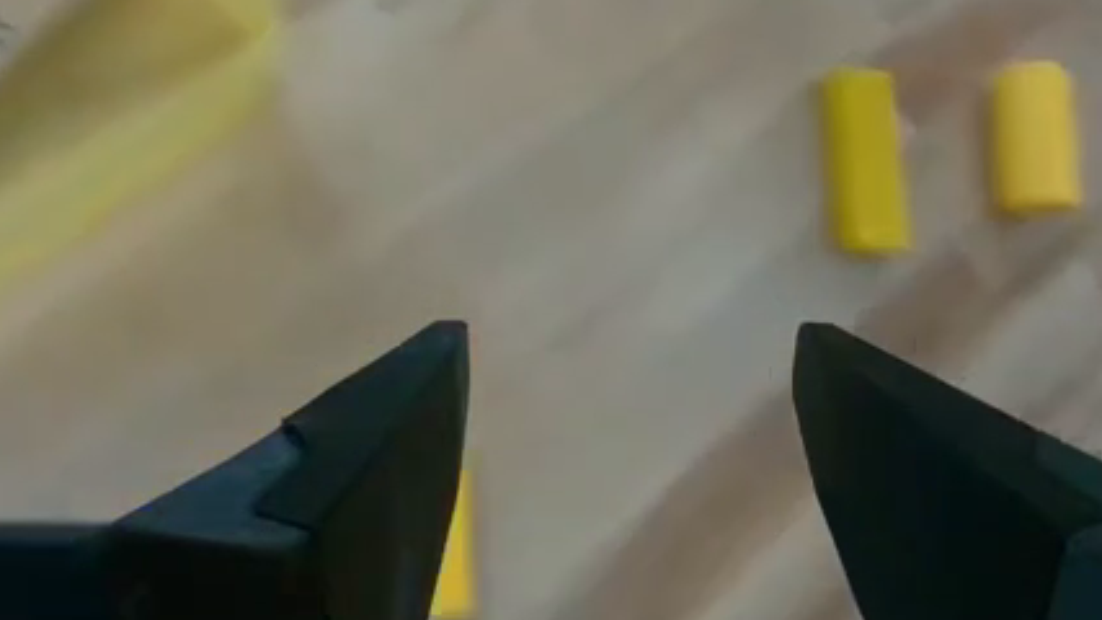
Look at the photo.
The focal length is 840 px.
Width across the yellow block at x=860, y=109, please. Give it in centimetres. 2.8 cm
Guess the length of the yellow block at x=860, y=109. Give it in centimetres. 7.5 cm
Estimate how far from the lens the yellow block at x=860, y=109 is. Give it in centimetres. 34.1 cm
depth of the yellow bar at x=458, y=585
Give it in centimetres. 28.1 cm
